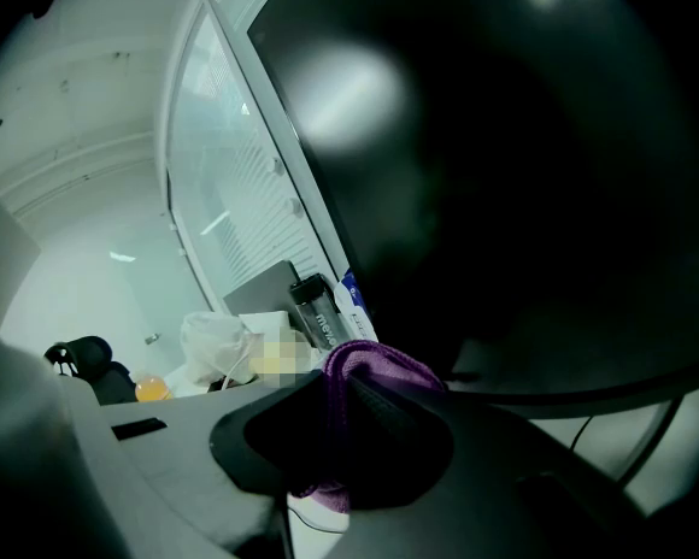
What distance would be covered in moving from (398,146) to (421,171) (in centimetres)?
1.5

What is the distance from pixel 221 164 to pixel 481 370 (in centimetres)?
75.1

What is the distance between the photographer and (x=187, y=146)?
2.040ft

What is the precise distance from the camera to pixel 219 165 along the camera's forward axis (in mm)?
466

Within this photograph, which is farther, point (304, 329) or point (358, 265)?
point (304, 329)

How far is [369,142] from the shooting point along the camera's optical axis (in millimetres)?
74

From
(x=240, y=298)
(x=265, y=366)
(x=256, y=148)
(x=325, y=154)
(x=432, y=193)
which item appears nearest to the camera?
(x=432, y=193)

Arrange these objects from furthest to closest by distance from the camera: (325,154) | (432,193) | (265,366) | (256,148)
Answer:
(265,366)
(256,148)
(325,154)
(432,193)

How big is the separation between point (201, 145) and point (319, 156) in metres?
0.848

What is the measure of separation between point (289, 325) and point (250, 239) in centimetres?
29.0

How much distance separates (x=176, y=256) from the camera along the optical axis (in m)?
1.673

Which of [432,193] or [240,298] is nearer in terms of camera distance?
[432,193]

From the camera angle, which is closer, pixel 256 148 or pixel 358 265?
pixel 358 265

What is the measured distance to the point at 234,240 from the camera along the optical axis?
588mm

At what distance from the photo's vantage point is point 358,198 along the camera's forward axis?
0.294 feet

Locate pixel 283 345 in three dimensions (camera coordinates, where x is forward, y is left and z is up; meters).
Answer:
(0.417, 0.160, -0.162)

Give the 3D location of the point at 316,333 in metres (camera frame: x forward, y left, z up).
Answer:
(0.335, 0.062, -0.102)

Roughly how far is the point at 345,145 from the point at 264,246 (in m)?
0.443

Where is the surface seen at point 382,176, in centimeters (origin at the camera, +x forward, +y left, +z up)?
(7.8, -1.6, 4.8)

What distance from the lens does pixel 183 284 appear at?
5.631ft

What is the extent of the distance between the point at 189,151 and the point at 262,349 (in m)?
1.033

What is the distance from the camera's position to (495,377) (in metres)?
0.078

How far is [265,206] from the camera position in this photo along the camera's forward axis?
391 millimetres
